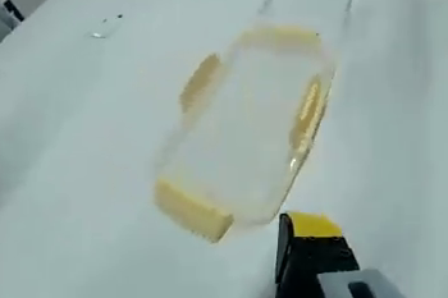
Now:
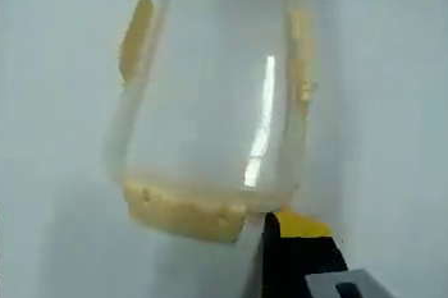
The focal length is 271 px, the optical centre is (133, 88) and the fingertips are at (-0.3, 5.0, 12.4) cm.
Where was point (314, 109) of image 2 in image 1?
[308, 162]
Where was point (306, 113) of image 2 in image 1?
[301, 162]
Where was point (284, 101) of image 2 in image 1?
[288, 151]
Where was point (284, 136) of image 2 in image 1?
[281, 177]
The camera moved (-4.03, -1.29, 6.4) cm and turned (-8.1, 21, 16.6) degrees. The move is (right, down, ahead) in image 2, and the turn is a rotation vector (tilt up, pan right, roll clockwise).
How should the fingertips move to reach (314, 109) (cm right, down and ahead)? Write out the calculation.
Match in image 1: (308, 162)
Lens distortion: significant, but it mostly cancels in the depth
Without the rotation = (308, 162) rotated by (8.1, -21, -16.6) degrees = (195, 83)
Disparity in x = 195 - 314 = -119 px
Pixels from centre = 195 - 133 = 62 px
Depth = (focal length × move right - pixels from centre × move ahead) / disparity = (271 × (-4.03) - 62 × 6.4) / (-119) = (-1092.13 - 396.8) / (-119) = -1488.93 / (-119) = 12.5 cm
Right of the camera ≈ 10.0 cm
Down from the camera ≈ 1.2 cm
From the fingertips = (right, down, depth) - fingertips = (10.0, 1.2, 12.5) - (-0.3, 5.0, 12.4) = (10.3, -3.8, 0.1) cm
Would closing now pinch that exact spot? no
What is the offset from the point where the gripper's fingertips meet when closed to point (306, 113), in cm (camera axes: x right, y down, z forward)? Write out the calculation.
Match in image 1: (301, 162)
Lens distortion: significant, but it mostly cancels in the depth
Without the rotation = (301, 162) rotated by (8.1, -21, -16.6) degrees = (190, 85)
Disparity in x = 190 - 306 = -116 px
Pixels from centre = 190 - 133 = 57 px
Depth = (focal length × move right - pixels from centre × move ahead) / disparity = (271 × (-4.03) - 57 × 6.4) / (-116) = (-1092.13 - 364.8) / (-116) = -1456.93 / (-116) = 12.6 cm
Right of the camera ≈ 9.5 cm
Down from the camera ≈ 1.4 cm
From the fingertips = (right, down, depth) - fingertips = (9.5, 1.4, 12.6) - (-0.3, 5.0, 12.4) = (9.8, -3.6, 0.2) cm
Would closing now pinch that exact spot? no
